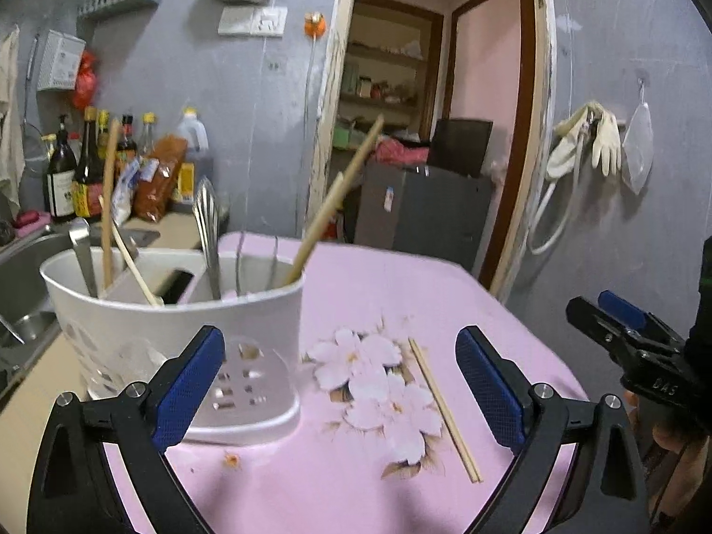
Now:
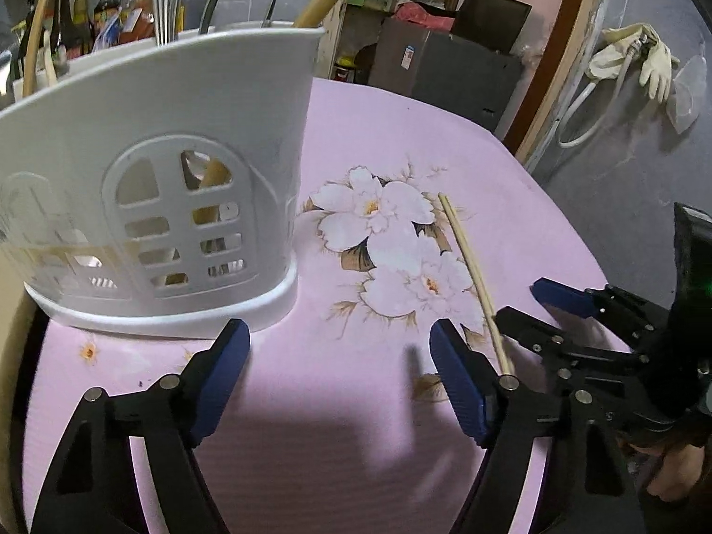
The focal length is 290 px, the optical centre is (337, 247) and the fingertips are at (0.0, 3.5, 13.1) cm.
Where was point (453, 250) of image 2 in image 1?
[416, 380]
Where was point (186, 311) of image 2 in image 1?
[228, 426]
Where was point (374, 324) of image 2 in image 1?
[354, 435]
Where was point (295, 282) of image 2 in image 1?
[298, 409]
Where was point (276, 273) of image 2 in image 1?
[287, 404]
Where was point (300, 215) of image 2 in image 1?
[301, 365]
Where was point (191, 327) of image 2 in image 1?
[230, 436]
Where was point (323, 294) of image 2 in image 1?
[318, 417]
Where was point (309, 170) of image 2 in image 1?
[306, 333]
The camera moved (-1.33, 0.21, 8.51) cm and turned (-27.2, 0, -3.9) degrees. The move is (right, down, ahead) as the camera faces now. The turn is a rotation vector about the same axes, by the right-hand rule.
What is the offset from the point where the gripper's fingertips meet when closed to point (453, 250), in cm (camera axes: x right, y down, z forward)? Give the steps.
Same point in image 1: (416, 380)
Lens distortion: noticeable, but triangulation still works here
Without the rotation = (416, 380) rotated by (27.2, 0, 3.9) degrees = (405, 239)
Parallax in x = 405 - 453 = -48 px
Pixels from centre = 405 - 337 = 68 px
Depth = (focal length * move right - pixels from centre * move ahead) / parallax = (290 * (-1.33) - 68 * 8.51) / (-48) = (-385.7 - 578.68) / (-48) = -964.38 / (-48) = 20.1 cm
Right of the camera ~ 8.5 cm
Down from the camera ~ 0.2 cm
Offset = (right, down, depth) - fingertips = (8.5, 0.2, 20.1) - (0.0, 3.5, 13.1) = (8.5, -3.3, 7.0) cm
Between the fingers? no
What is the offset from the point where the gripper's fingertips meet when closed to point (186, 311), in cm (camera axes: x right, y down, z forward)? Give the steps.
Same point in image 1: (228, 426)
Lens distortion: too large to triangulate
Depth ~ 11.2 cm
Right of the camera ~ -6.6 cm
Down from the camera ~ 2.8 cm
Offset = (right, down, depth) - fingertips = (-6.6, 2.8, 11.2) - (0.0, 3.5, 13.1) = (-6.6, -0.7, -1.9) cm
Between the fingers? no
